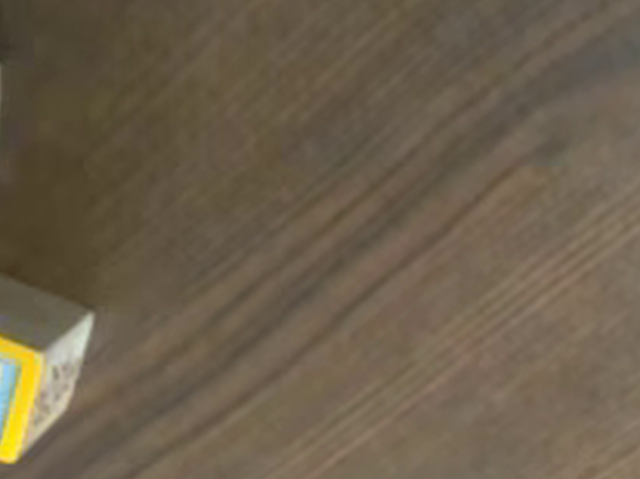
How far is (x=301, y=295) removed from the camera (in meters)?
0.251

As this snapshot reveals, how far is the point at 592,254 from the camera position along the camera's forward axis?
0.236 metres

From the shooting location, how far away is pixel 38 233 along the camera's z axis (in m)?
0.259

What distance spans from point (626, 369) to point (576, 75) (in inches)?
2.89

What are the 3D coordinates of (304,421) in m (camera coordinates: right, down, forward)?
(-0.003, 0.047, 0.260)

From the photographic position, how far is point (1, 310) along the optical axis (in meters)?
0.247

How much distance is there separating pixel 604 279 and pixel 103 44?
129 millimetres

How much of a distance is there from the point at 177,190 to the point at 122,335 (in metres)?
0.041

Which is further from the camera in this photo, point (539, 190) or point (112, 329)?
point (112, 329)

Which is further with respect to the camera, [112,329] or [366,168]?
[112,329]

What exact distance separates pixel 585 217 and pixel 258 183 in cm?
7.9

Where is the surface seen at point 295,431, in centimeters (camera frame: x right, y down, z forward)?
(-0.6, 5.0, 26.2)

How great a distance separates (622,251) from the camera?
0.770 feet

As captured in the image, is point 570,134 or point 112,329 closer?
point 570,134

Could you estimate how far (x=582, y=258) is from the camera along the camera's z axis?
0.237 meters

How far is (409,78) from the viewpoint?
0.234 meters

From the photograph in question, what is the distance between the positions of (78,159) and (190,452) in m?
0.080

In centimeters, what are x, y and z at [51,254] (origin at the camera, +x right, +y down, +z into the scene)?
(-6.5, 0.4, 26.0)

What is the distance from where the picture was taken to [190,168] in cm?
24.8

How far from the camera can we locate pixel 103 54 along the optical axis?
0.245 metres

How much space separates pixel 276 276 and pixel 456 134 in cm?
5.6
